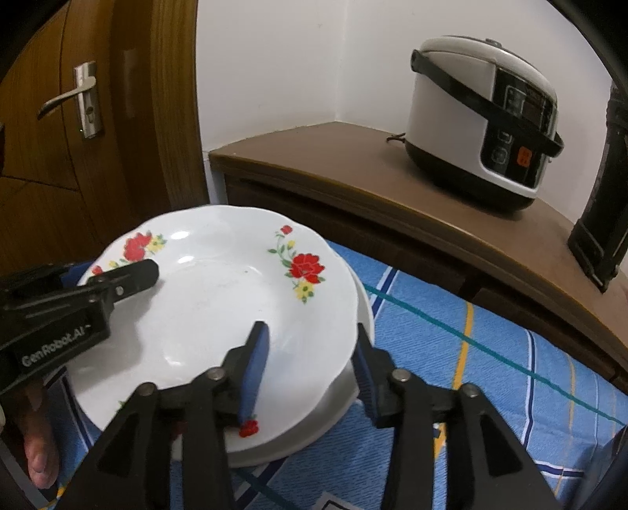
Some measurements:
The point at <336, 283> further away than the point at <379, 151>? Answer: nope
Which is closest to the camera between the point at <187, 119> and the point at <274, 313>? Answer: the point at <274, 313>
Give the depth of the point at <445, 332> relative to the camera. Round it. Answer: 0.15 m
